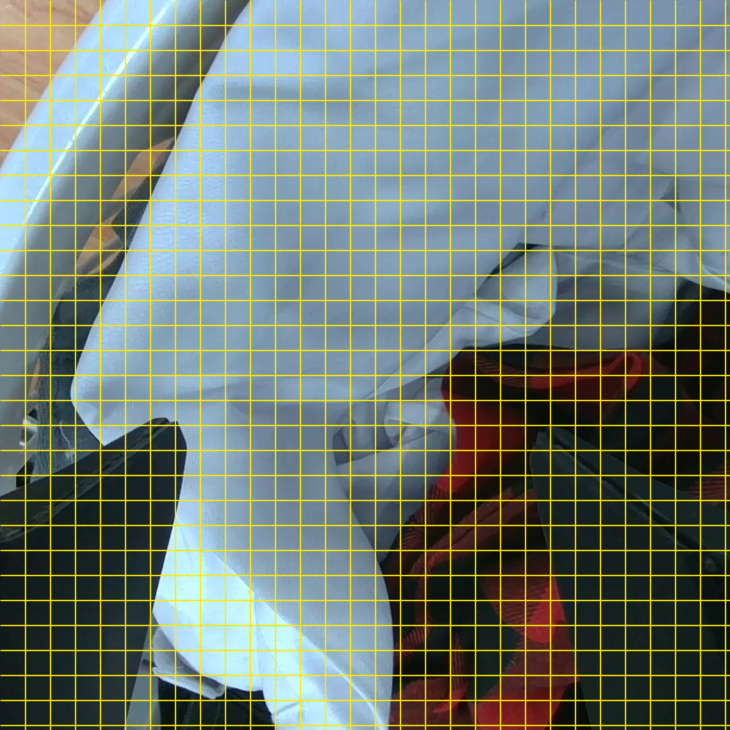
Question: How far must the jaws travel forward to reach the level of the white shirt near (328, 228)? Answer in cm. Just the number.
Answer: 2.5

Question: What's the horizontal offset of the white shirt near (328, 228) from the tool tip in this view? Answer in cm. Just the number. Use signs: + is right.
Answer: -0.6

